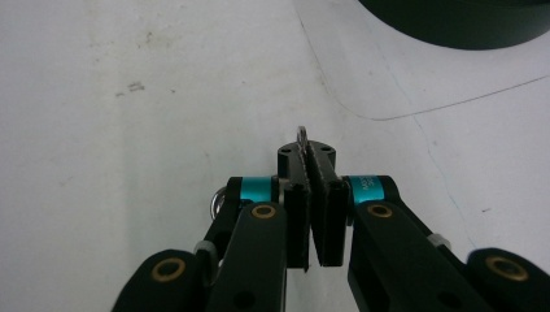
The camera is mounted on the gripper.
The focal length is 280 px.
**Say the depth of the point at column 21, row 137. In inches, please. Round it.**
about 6 in

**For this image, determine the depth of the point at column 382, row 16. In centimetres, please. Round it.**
about 16 cm

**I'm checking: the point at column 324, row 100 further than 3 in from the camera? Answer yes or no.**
yes

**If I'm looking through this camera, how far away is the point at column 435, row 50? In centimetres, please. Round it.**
about 16 cm

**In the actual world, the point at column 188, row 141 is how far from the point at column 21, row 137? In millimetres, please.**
about 89 mm

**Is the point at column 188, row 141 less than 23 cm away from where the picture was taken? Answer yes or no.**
yes

